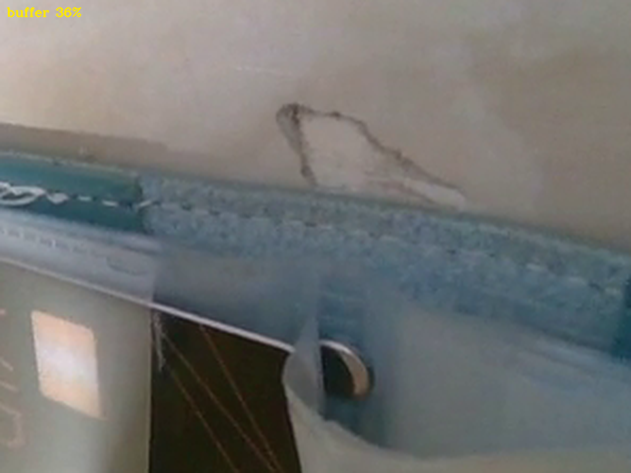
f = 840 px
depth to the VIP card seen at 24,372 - 89 mm.
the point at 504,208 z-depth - 71 mm.
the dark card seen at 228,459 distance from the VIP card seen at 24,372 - 26 mm.
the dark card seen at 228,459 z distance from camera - 81 mm.
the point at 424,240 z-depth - 71 mm.
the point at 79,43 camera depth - 78 mm.
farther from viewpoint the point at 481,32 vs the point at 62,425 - The point at 62,425.
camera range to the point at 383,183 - 73 mm.
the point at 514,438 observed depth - 71 mm.
